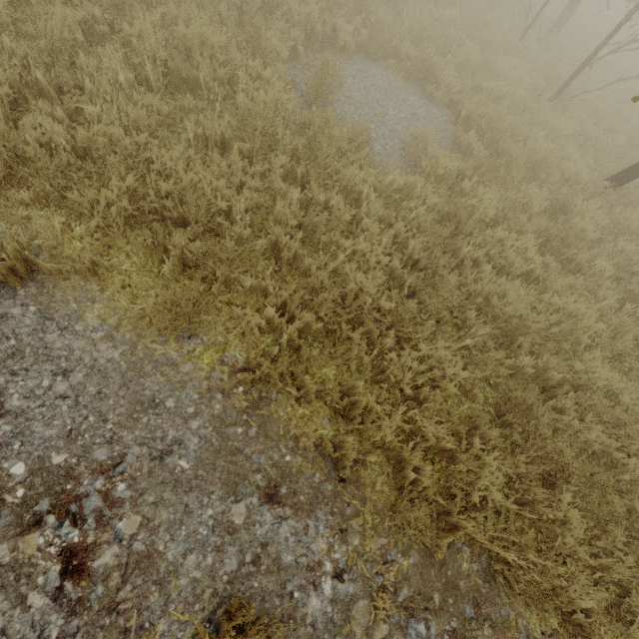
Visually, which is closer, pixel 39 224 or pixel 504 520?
pixel 39 224

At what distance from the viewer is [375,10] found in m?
7.28

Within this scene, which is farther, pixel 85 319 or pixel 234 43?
pixel 234 43

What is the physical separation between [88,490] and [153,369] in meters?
0.92

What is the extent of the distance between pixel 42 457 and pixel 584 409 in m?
5.42

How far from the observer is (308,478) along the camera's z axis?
270cm

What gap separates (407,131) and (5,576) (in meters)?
7.36

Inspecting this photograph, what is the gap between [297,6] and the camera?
5.66m

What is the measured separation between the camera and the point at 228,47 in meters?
4.48

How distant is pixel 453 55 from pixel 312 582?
1037 cm

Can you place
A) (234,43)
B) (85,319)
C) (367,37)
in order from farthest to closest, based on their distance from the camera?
(367,37)
(234,43)
(85,319)

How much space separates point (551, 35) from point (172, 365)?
608 inches

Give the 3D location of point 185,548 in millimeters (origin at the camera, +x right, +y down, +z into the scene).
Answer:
(-943, 1609, 2244)

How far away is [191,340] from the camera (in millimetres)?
2914

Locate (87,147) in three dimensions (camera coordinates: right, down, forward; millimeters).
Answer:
(-2366, -1755, 3256)

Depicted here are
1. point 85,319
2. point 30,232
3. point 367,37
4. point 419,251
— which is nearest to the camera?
point 85,319

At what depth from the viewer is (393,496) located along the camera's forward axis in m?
2.86

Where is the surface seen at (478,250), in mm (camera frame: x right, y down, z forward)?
(2233, -973, 4480)

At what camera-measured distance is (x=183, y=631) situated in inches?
80.9

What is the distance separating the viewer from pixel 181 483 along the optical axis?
2406mm

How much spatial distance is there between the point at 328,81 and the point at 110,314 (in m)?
4.62

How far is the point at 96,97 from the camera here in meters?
3.35

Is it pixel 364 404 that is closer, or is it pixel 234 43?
pixel 364 404
